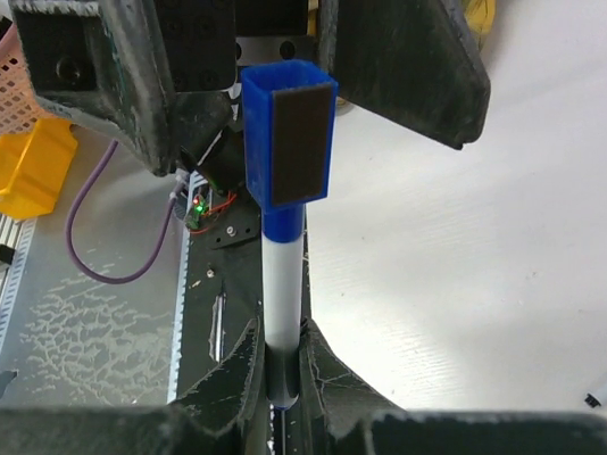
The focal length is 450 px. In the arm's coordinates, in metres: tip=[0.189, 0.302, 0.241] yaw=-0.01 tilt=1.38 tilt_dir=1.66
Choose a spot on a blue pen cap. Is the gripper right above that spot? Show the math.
Blue pen cap: pixel (288, 97)
Spot straight below the gripper: (427, 418)
Error right in the picture ≈ 0.044 m (measured parallel to the ground, though from here the point appears left of the landing spot)
Error up in the picture ≈ 0.001 m
Picture right, in the arm's axes = (cos(yaw), sin(yaw)) = (cos(-0.01), sin(-0.01)) = (1.000, -0.010)
Picture up, in the arm's axes = (-sin(yaw), cos(yaw)) = (0.010, 1.000)
Move = error right · picture right + error up · picture up = 0.044 · (1.000, -0.010) + 0.001 · (0.010, 1.000) = (0.044, 0.001) m
Target = tip + move = (0.189, 0.302) + (0.044, 0.001) = (0.233, 0.303) m
Length of the move = √(0.044² + 0.001²) = 0.044 m
Lined up (within 0.02 m)? 0.044 ≥ 0.02, so no
